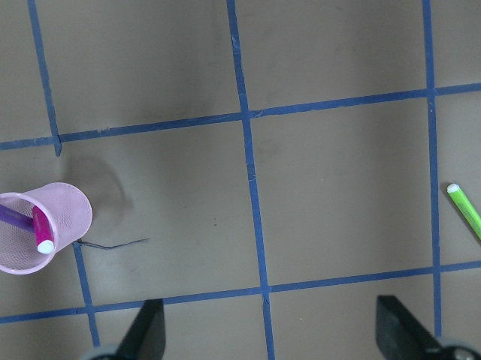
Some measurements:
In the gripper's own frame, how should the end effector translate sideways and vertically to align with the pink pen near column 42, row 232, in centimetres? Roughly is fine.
22cm to the left and 2cm down
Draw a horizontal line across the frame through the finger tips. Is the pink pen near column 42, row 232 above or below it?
Above
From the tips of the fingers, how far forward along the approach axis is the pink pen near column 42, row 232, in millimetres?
Approx. 209mm
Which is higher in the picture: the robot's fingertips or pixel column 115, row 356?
The robot's fingertips
